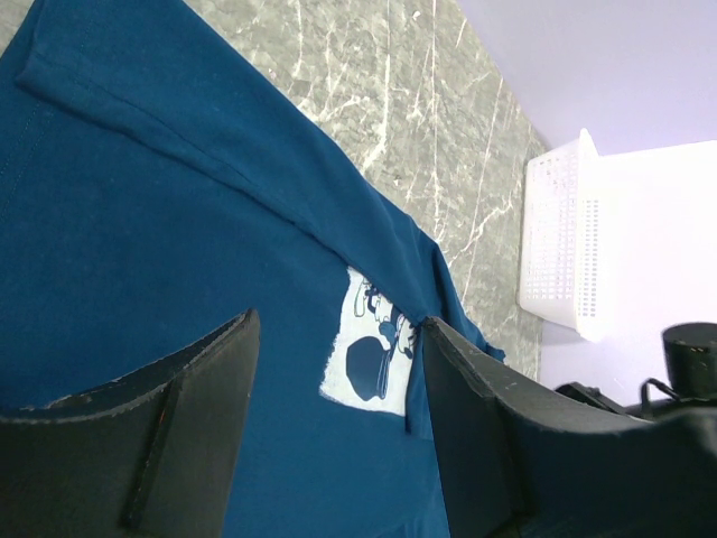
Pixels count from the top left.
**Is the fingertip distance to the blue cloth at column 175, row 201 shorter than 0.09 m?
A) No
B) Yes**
A) No

